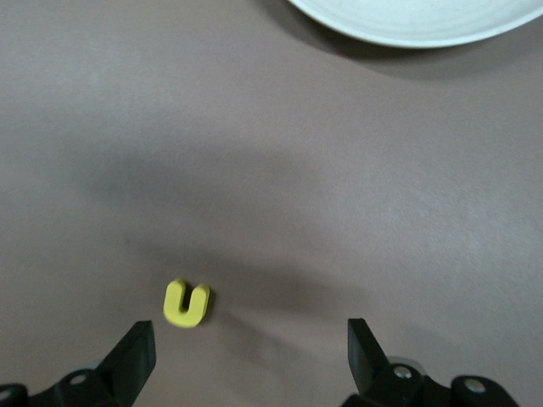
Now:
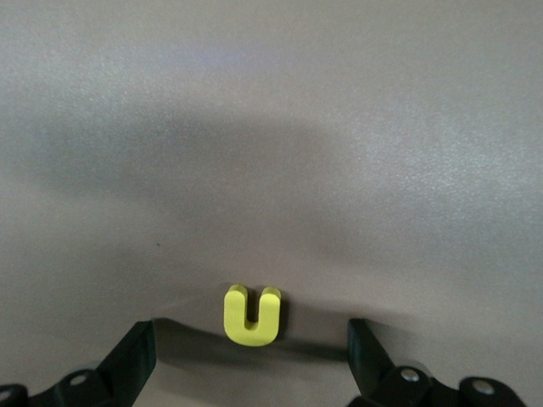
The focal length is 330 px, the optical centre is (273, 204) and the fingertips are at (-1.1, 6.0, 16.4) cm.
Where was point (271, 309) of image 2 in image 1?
[199, 301]
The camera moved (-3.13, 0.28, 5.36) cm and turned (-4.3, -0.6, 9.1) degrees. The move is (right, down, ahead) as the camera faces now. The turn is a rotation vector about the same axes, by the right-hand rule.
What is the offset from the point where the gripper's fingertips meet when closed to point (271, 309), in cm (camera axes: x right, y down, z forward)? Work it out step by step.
Same point in image 1: (199, 301)
Lens distortion: small
With the camera's turn undone = (199, 301) rotated by (4.3, 0.6, -9.1) degrees = (218, 284)
Shift in x = 218 - 271 = -53 px
Pixels from centre = 218 - 273 = -55 px
Depth = (focal length · move right - pixels from centre · move ahead) / shift = (330 · (-3.13) - (-55) · 5.36) / (-53) = (-1032.9 - (-294.8)) / (-53) = -738.1 / (-53) = 13.9 cm
Right of the camera = (x - centre x) · depth / focal length = (271 - 273) · 13.9 / 330 = -0.1 cm
Down from the camera = (y - centre y) · depth / focal length = (309 - 204) · 13.9 / 330 = 4.4 cm
From the fingertips = (right, down, depth) - fingertips = (-0.1, 4.4, 13.9) - (-1.1, 6.0, 16.4) = (1.0, -1.6, -2.5) cm
Between the fingers? no
